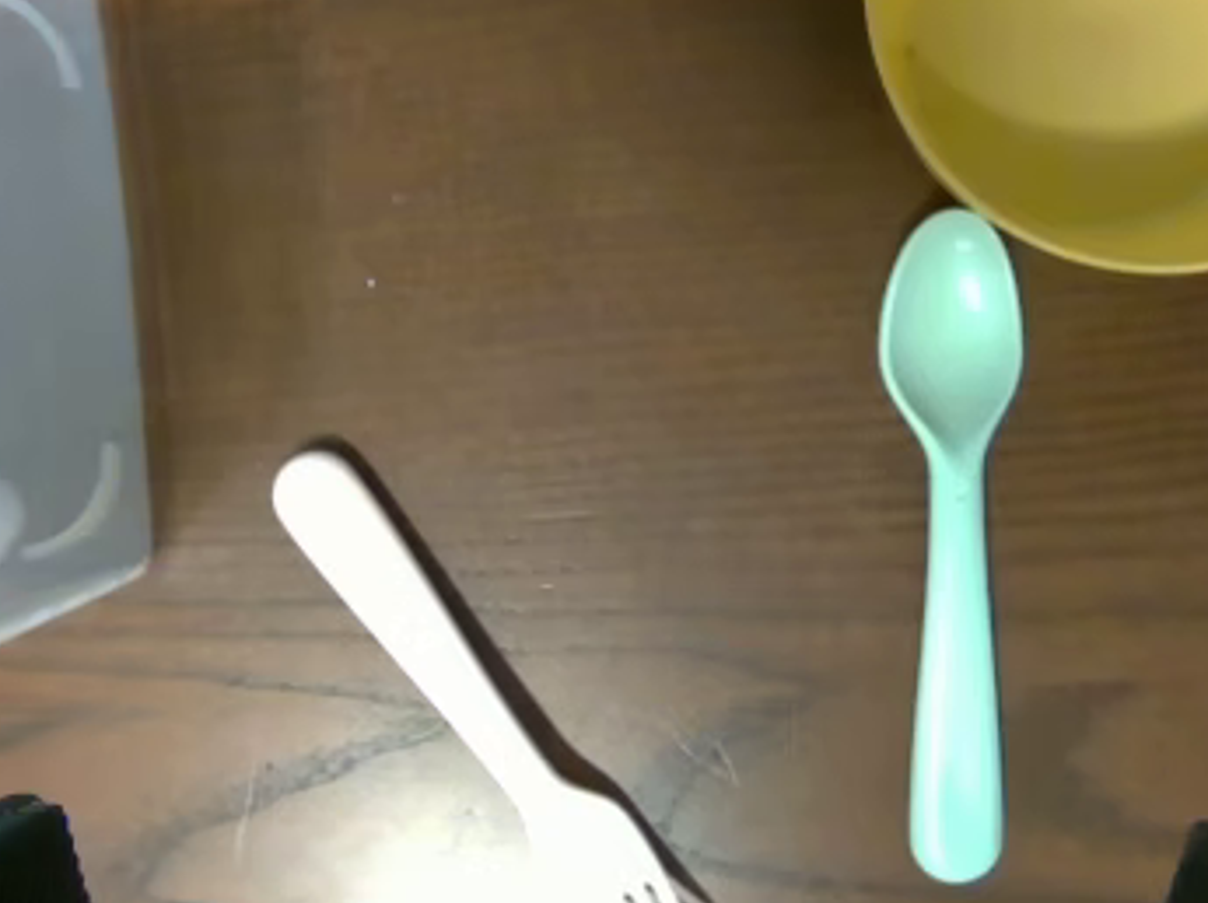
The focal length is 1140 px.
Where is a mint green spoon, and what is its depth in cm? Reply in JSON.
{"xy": [954, 299], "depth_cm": 26.4}
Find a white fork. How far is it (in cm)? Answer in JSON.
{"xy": [596, 855], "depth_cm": 28.6}
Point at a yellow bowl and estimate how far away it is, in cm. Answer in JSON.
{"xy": [1181, 36], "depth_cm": 26.3}
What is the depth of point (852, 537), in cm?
27.8
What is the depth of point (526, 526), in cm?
28.4
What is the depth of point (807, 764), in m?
0.283
